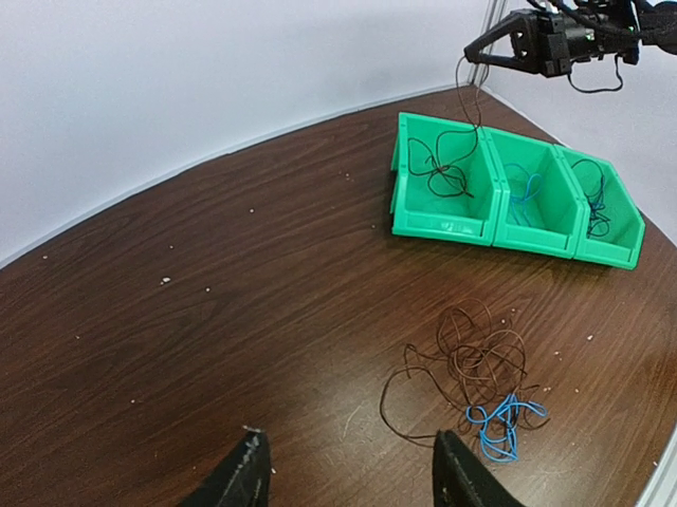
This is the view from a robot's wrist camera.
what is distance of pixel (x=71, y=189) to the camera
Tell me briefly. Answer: Pixel (x=71, y=189) has a depth from the camera of 15.7in.
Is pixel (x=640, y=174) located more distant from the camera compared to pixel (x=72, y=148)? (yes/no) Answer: Yes
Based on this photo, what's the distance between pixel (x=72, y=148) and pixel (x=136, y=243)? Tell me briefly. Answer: The estimated distance from pixel (x=136, y=243) to pixel (x=72, y=148) is 6.7in.
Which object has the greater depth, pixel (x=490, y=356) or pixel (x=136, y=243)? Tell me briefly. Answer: Of the two, pixel (x=490, y=356) and pixel (x=136, y=243), the farther is pixel (x=136, y=243).
